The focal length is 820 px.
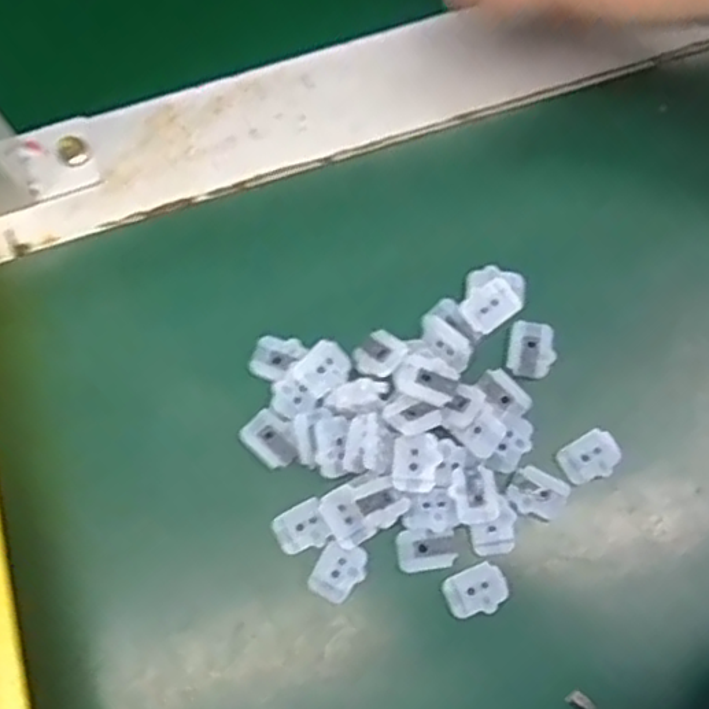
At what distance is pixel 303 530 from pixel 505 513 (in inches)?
2.92

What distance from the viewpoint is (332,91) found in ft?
1.158

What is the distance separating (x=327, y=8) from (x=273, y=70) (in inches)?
3.38

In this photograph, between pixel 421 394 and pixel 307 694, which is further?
pixel 307 694

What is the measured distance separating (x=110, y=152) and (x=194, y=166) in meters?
0.034

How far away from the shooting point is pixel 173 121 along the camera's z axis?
352 millimetres

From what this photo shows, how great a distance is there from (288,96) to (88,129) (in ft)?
0.267

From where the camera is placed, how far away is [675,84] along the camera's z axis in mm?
340

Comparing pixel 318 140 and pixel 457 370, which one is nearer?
pixel 457 370

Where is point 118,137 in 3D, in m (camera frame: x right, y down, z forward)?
(-0.094, -0.086, 0.349)

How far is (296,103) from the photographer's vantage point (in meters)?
0.352

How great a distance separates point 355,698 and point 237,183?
247mm

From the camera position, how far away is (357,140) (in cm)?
34.6

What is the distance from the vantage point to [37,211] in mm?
343

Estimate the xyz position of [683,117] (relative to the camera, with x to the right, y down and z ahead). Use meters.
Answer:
(0.136, -0.097, 0.344)

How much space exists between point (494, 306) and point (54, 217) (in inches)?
7.00

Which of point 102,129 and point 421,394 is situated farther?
point 102,129

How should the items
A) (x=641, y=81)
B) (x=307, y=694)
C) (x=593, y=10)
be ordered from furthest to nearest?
(x=307, y=694) > (x=641, y=81) > (x=593, y=10)

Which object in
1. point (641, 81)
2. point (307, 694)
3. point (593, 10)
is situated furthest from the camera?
point (307, 694)

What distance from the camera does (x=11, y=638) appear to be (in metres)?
0.265

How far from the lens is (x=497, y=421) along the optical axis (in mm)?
300

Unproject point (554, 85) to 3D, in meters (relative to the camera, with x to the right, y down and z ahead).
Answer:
(0.082, -0.109, 0.346)

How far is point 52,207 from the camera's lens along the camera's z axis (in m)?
0.343
